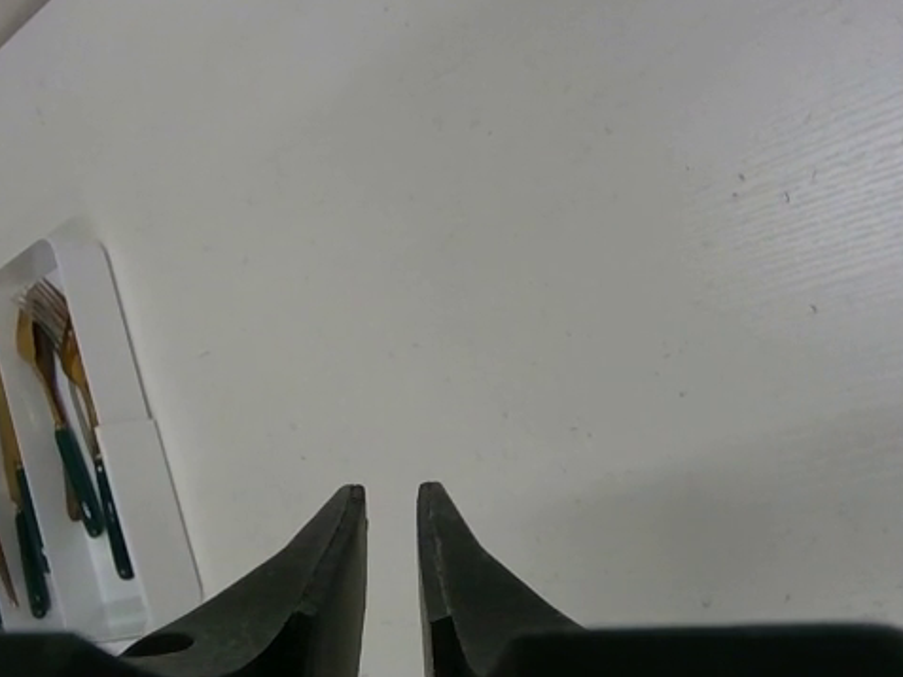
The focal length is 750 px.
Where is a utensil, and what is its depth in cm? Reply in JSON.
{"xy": [33, 345], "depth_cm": 52.9}
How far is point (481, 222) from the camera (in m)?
0.357
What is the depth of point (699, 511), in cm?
31.7
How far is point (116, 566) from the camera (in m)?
0.496
